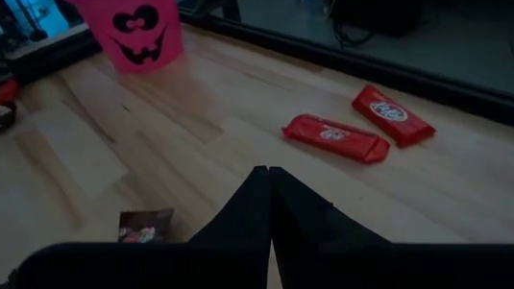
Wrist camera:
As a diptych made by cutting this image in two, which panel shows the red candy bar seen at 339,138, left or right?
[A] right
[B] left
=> A
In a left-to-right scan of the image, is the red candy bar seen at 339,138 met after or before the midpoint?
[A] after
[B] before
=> A
